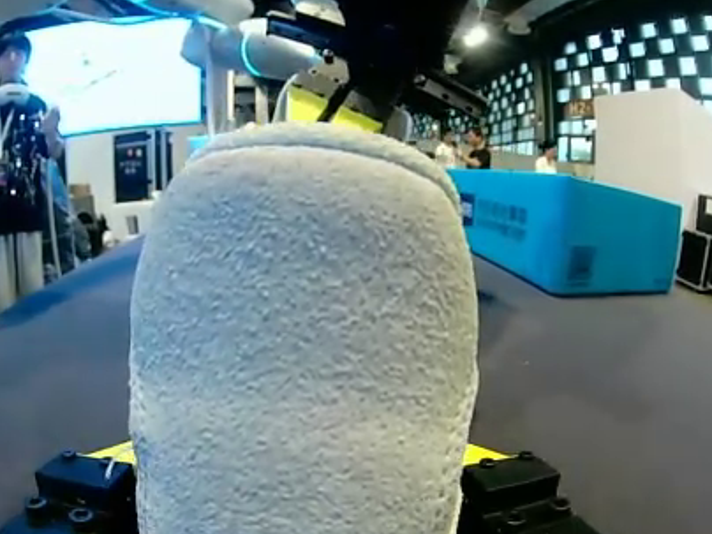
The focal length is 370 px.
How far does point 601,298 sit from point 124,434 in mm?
499

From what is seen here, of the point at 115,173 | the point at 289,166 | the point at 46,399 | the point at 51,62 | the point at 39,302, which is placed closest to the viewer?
the point at 289,166

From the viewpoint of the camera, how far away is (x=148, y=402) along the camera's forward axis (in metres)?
0.055

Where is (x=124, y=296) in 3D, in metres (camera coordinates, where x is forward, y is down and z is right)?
(0.338, 0.028, -0.244)

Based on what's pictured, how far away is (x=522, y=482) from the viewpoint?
0.072 metres

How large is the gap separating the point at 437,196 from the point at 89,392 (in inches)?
8.71

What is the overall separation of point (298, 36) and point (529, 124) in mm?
6818

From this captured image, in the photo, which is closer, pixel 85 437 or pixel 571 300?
pixel 85 437

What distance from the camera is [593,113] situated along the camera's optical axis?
4602mm

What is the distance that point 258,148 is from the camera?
6.4 cm

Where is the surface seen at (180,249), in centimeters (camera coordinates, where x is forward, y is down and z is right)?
(5.9, -0.3, -3.0)

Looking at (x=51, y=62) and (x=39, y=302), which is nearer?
(x=39, y=302)

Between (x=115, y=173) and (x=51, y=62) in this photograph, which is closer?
(x=51, y=62)

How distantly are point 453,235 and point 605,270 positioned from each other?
0.457 m

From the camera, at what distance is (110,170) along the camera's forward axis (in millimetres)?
3577

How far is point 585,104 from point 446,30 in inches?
249.31

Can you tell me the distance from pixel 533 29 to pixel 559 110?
1.546 metres

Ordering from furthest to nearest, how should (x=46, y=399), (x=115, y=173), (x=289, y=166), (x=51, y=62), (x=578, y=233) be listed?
(x=115, y=173) > (x=51, y=62) > (x=578, y=233) > (x=46, y=399) > (x=289, y=166)

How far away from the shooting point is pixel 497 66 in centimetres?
594.2

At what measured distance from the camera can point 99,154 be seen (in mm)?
3467

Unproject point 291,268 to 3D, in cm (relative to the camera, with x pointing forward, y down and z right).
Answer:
(5.8, 0.0, -1.0)

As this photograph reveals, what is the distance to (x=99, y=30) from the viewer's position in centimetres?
128.4

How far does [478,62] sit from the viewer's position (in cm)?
606.1
